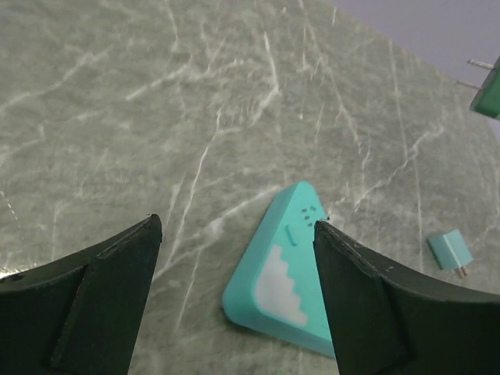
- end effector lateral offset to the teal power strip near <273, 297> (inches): right by 0.9
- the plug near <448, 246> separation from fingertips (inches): 13.3
